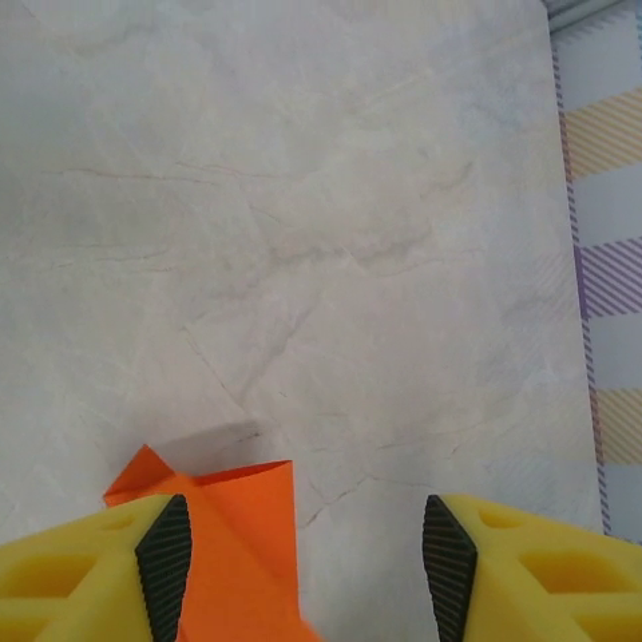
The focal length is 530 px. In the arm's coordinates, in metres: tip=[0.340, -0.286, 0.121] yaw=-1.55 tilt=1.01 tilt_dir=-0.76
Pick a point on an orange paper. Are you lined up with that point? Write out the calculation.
Orange paper: at (242, 582)
Spot straight below the gripper: (44, 479)
Gap right in the image ≈ 0.071 m
Gap up in the image ≈ -0.042 m
Image right, in the arm's axes = (cos(yaw), sin(yaw)) = (cos(-1.55), sin(-1.55)) = (0.021, -1.000)
Image up, in the arm's axes = (-sin(yaw), cos(yaw)) = (1.000, 0.021)
Move = gap right × image right + gap up × image up = 0.071 × (0.021, -1.000) + (-0.042) × (1.000, 0.021) = (-0.041, -0.072) m
New position = tip + move = (0.340, -0.286) + (-0.041, -0.072) = (0.299, -0.358) m
Distance to move = √((-0.041)² + (-0.072)²) = 0.083 m
Lined up (within 0.02 m)? 0.083 ≥ 0.02, so no
